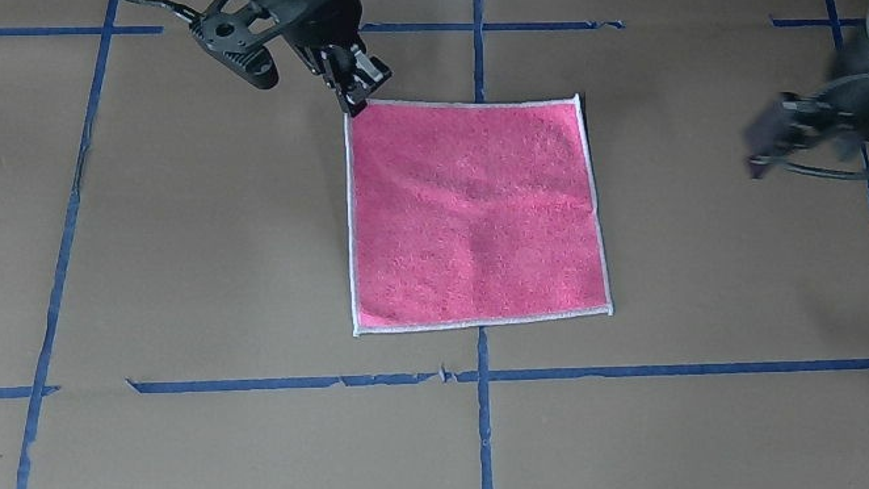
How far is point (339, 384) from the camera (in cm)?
82.7
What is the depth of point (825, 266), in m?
0.895
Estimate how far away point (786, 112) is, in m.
0.684
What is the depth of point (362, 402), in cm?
81.8
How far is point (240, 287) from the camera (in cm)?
85.8
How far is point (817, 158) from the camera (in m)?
0.954
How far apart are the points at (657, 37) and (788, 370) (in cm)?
39.8
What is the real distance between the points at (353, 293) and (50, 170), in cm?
33.9
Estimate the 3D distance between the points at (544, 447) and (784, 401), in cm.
22.7
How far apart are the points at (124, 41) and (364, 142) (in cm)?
30.0
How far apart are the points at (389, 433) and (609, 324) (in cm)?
22.7
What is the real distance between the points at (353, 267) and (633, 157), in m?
0.304
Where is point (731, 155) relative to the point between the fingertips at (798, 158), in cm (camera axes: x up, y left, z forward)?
2.1, 2.7, 15.4
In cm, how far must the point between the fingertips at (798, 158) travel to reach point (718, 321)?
17.6
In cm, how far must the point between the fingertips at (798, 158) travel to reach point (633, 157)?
19.4
